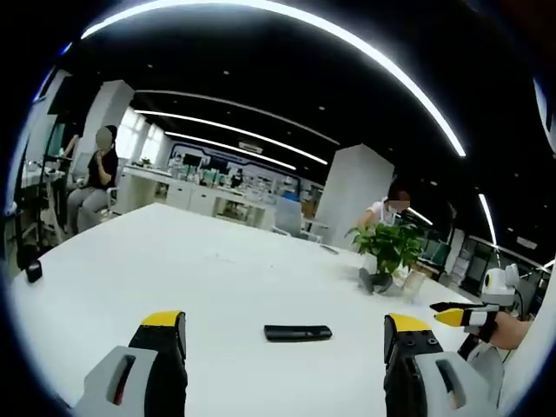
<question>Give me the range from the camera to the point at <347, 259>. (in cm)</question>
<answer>113.3 cm</answer>
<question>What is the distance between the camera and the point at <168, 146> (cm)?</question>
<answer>387.0 cm</answer>
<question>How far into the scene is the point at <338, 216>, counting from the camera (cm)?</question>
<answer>287.5 cm</answer>
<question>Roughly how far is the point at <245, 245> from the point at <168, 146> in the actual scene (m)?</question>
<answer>4.796 m</answer>
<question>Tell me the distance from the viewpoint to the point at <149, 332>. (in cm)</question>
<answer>6.4 cm</answer>
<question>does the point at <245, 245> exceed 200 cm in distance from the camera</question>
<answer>no</answer>
